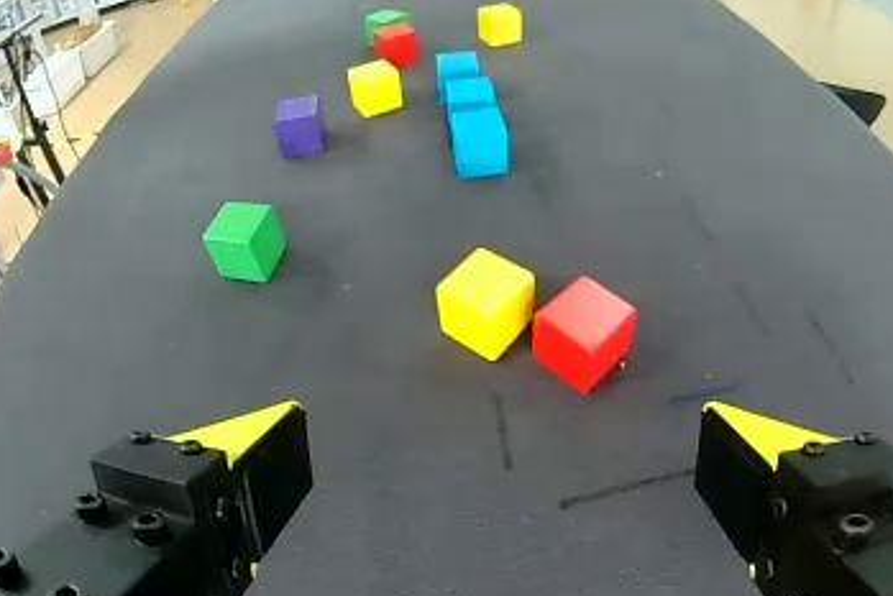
(1) Suppose a coordinate system puts the purple cube at (298,124) at a higher x than the yellow cube at (487,298). Toward which image side, right or left, does x increase?
Solution: left
(2) Suppose a light puff of air blows the red cube at (584,328) slightly toward the camera's left. Do the red cube at (584,328) and the purple cube at (298,124) end up further apart or closer together?
Solution: closer together
(3) Trimming the picture strip by strip from its bottom, does the purple cube at (298,124) survive longer than the red cube at (584,328)?
Solution: yes
(4) For the purple cube at (298,124) and the red cube at (584,328) to be equally far from the camera by moving only the red cube at (584,328), should the red cube at (584,328) go away from the camera or toward the camera?
Solution: away from the camera
